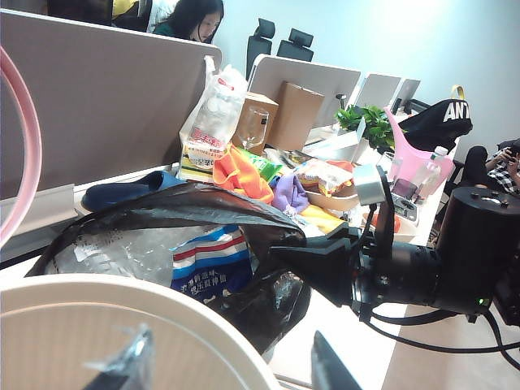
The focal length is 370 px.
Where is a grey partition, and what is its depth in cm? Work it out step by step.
Pixel: (106, 106)
Opposite edges: (85, 183), (111, 28)
Size in pixels = √((111 - 85)² + (183 - 28)²) = 157 px
Physical size ≈ 32.5 cm
Distance = focal length × physical size / size in pixels = 370 × 32.5 / 157 = 76.6 cm
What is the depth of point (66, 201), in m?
0.726
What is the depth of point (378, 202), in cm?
33.1
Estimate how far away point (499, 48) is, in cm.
399.0
